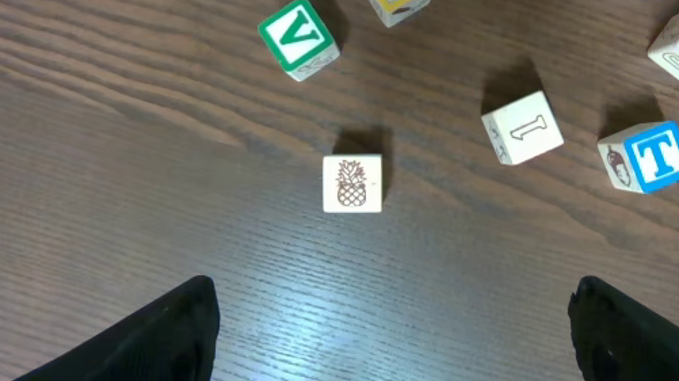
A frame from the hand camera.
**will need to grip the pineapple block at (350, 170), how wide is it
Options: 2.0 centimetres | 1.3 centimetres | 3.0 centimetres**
3.0 centimetres

